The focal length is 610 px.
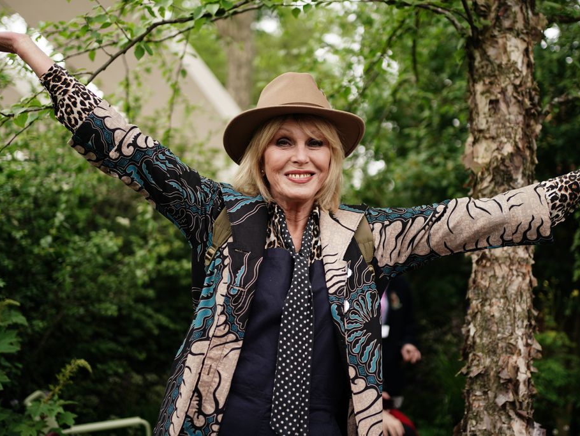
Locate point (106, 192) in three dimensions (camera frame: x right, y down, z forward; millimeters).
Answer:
(-1741, -246, 5734)

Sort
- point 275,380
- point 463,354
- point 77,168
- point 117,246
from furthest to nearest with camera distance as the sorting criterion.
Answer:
point 117,246, point 77,168, point 463,354, point 275,380

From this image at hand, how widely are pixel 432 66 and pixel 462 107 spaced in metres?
1.89

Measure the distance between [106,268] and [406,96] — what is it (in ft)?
10.1

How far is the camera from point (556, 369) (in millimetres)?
5155

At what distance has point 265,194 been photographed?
2.18 metres

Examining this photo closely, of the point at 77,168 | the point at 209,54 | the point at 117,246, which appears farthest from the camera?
the point at 209,54

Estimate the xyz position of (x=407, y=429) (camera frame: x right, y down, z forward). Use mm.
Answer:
(620, 1113, 3210)

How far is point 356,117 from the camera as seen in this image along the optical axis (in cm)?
221

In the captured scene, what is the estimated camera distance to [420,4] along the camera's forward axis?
271cm

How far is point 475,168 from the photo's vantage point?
2.70 meters

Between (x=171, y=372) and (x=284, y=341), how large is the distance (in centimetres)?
43

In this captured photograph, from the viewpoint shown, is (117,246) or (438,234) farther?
(117,246)

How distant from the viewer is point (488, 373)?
253 centimetres

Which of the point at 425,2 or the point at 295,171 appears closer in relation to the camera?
the point at 295,171

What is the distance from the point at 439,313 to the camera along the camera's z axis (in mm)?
7037

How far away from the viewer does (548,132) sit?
17.3ft

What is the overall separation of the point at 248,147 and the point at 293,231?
379 mm

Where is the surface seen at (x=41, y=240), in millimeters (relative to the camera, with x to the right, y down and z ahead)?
(-1487, 132, 3607)

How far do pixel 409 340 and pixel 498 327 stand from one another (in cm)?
257

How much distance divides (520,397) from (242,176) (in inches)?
56.5

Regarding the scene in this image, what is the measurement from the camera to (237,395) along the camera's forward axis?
191 cm

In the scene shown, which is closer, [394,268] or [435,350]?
[394,268]
